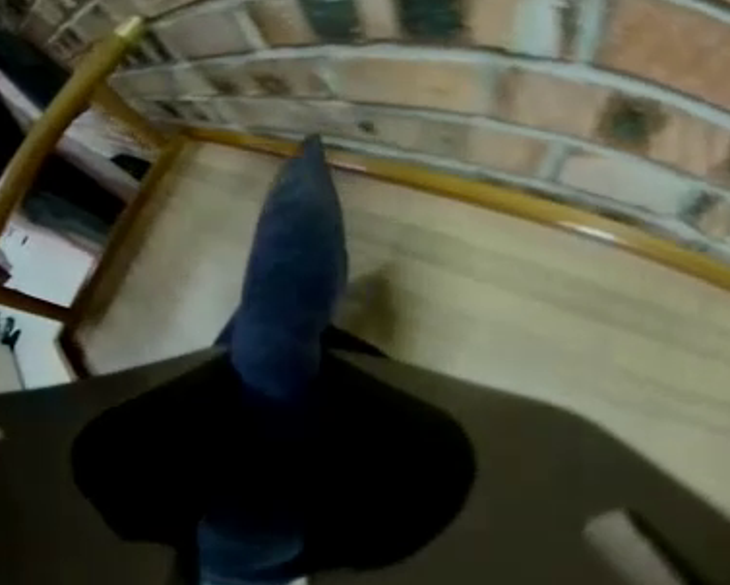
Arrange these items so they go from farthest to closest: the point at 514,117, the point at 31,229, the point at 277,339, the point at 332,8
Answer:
the point at 31,229 → the point at 514,117 → the point at 332,8 → the point at 277,339

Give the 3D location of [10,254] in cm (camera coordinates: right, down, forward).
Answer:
(-312.1, -8.7, 141.8)

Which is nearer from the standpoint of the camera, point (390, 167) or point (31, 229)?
point (390, 167)

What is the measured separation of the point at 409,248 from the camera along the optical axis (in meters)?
0.193

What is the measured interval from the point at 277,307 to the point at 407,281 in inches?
4.61

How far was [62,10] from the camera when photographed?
12.2 cm

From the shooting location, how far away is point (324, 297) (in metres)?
0.093

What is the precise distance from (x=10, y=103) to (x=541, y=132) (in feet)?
2.920

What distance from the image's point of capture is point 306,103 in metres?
0.243

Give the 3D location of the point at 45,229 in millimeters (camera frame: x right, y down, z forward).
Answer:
(-669, -89, 377)

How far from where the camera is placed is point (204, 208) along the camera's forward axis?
0.752 ft

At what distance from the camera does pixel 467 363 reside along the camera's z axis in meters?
0.175

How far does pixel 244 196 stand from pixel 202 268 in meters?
0.072

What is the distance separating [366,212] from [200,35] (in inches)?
9.14

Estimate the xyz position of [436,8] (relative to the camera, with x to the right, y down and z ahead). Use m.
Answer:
(0.054, -0.154, 0.123)

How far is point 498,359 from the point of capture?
0.567 ft

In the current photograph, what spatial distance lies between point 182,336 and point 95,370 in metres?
0.116

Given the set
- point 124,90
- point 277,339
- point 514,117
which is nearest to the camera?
point 277,339

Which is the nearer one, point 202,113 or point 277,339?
point 277,339

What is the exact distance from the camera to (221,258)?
0.705 ft

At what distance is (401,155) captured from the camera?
0.283 m

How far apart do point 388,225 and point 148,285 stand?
21.7 cm

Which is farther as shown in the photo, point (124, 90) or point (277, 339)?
point (124, 90)
